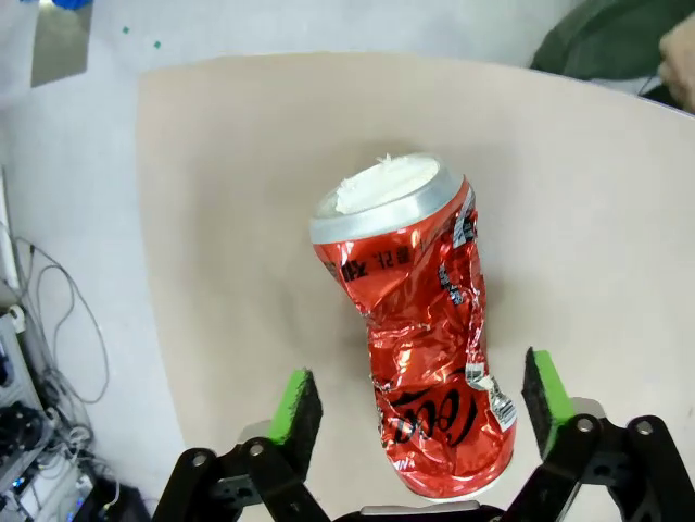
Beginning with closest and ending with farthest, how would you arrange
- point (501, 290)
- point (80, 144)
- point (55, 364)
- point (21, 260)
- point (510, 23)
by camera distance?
point (501, 290), point (510, 23), point (80, 144), point (21, 260), point (55, 364)

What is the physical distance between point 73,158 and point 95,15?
0.439m

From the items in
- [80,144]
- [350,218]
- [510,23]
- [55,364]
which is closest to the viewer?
[350,218]

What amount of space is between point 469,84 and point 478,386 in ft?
0.364

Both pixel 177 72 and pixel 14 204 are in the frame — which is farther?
pixel 14 204

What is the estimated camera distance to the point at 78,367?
47.53 inches

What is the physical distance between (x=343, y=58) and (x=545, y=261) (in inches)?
4.50

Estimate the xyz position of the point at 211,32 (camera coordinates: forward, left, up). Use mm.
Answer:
(822, 344, 586)

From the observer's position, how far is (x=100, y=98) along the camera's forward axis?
0.889 m

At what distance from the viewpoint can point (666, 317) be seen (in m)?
0.156

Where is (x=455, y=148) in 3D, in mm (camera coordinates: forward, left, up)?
(140, -40, 44)

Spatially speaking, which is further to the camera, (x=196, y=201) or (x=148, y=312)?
(x=148, y=312)

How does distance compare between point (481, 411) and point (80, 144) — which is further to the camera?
point (80, 144)

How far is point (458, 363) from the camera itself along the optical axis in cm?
13.1

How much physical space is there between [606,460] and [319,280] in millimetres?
122

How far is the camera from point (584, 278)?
153 millimetres

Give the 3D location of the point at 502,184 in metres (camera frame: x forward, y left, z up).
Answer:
(0.143, -0.059, 0.032)

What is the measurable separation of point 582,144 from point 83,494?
7.119 feet

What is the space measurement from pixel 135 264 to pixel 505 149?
3.745 ft

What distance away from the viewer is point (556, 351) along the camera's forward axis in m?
0.166

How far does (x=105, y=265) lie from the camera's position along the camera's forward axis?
1.057 meters

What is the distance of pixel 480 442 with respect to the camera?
0.435ft

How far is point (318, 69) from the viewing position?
132 millimetres
